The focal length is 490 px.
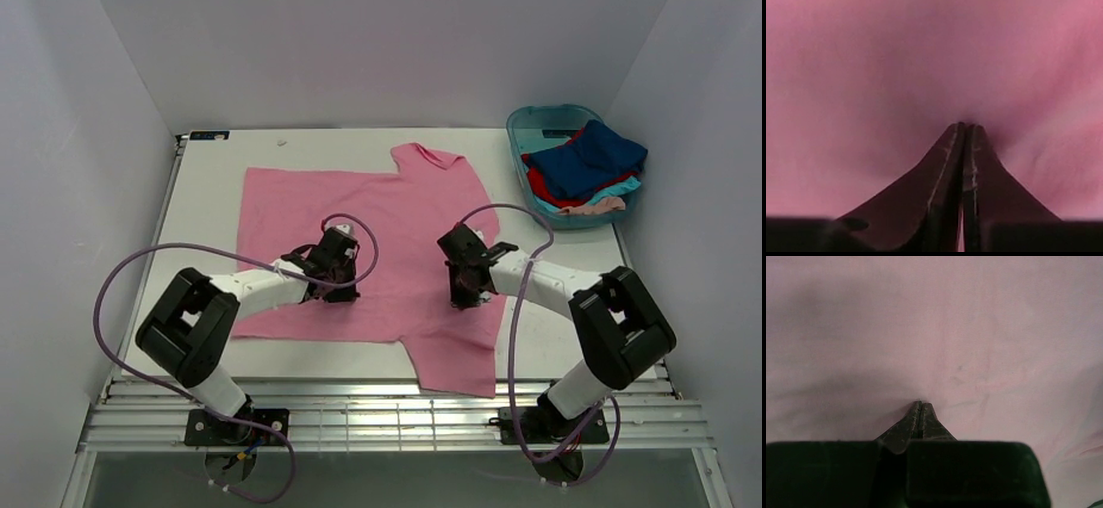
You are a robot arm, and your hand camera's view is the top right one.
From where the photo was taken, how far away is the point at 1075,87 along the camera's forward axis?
0.142 m

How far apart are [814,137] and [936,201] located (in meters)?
0.077

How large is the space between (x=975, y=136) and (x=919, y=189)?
4.1 centimetres

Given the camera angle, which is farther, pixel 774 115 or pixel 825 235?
pixel 774 115

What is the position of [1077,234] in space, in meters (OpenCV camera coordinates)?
(0.010, 0.008, 0.034)

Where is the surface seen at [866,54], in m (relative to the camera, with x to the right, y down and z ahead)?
(-0.019, -0.021, 0.141)

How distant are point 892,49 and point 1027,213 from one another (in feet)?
0.238

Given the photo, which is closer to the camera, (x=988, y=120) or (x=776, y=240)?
(x=776, y=240)

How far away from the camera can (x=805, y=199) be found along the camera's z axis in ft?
0.561

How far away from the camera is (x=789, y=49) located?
0.465 feet

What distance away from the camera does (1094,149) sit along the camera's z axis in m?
0.151

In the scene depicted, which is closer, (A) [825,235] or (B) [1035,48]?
(A) [825,235]

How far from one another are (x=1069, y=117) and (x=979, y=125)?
0.028 m

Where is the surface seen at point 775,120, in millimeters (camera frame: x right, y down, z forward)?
(-48, -2, 155)

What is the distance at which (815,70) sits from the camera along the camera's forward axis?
14.5 cm

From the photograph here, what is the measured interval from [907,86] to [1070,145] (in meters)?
0.054

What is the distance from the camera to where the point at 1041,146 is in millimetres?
154

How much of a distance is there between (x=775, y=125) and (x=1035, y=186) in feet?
0.276

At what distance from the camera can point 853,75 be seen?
0.145m

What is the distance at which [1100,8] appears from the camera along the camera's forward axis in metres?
0.128

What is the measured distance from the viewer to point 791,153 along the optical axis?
162mm
